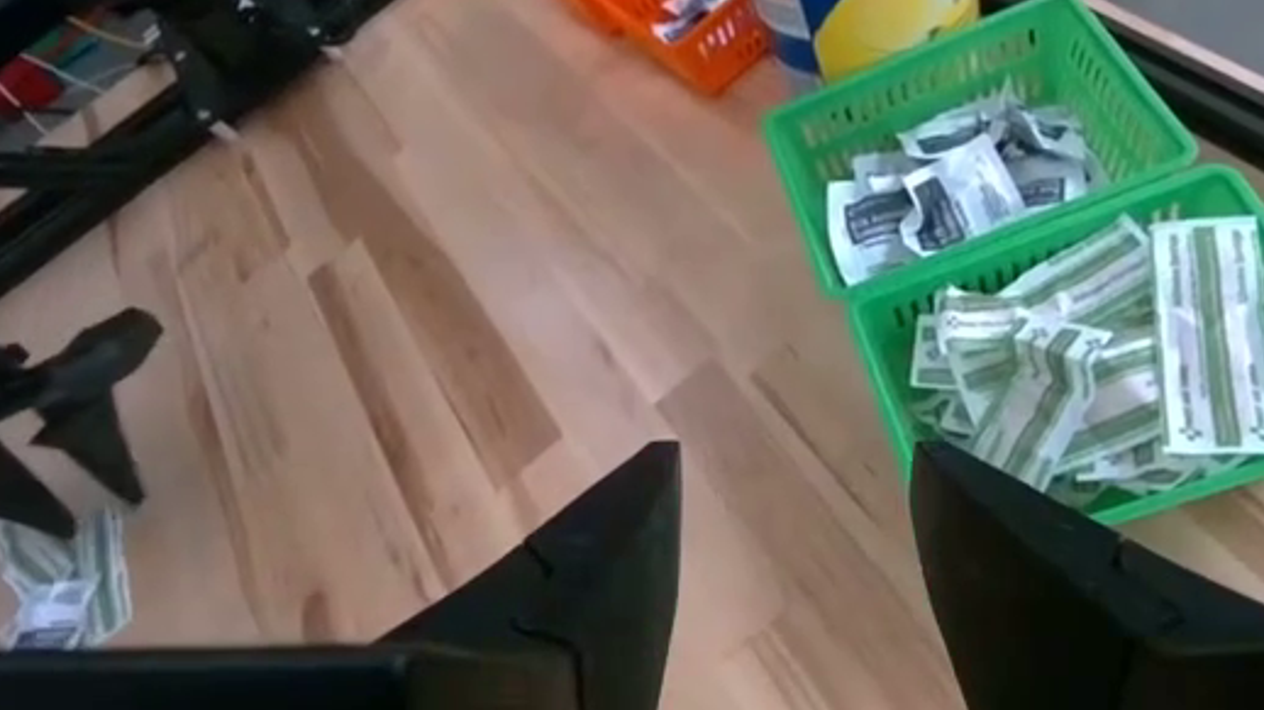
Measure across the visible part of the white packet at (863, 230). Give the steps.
Physical size ≈ 3.0 cm
Edge pixels: (828, 232), (898, 229)
Size in pixels = √((898 − 828)² + (232 − 229)²) = 70 px
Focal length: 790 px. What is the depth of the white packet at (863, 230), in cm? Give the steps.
Depth = focal length × physical size / size in pixels = 790 × 3.0 / 70 = 33.9 cm
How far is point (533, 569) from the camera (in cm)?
6.9
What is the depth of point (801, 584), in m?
0.32
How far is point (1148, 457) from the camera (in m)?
0.26
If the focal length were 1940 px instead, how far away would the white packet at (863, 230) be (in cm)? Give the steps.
Depth = focal length × physical size / size in pixels = 1940 × 3.0 / 70 = 83.1 cm
